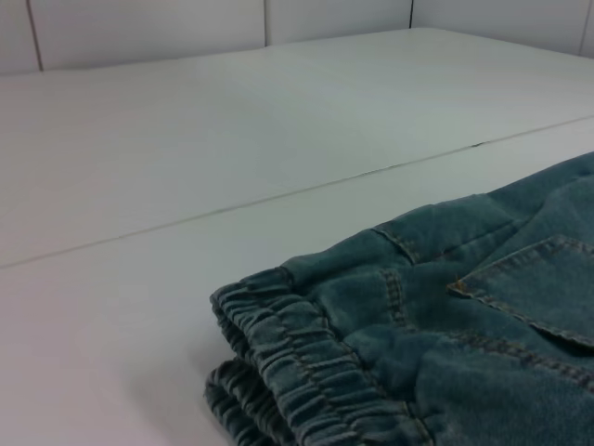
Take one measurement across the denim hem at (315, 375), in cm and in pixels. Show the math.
Real size ≈ 5.4 cm
Opposite edges: (258, 429), (347, 346)
Size in the image = √((347 − 258)² + (429 − 346)²) = 122 px
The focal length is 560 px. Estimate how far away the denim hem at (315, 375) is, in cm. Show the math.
Distance = focal length × real size / size in the image = 560 × 5.4 / 122 = 24.8 cm
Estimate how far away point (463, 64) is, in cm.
93.2
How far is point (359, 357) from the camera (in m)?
0.261
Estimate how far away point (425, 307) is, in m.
0.303
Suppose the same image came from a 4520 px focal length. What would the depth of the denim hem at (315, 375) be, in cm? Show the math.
Distance = focal length × real size / size in the image = 4520 × 5.4 / 122 = 200.1 cm
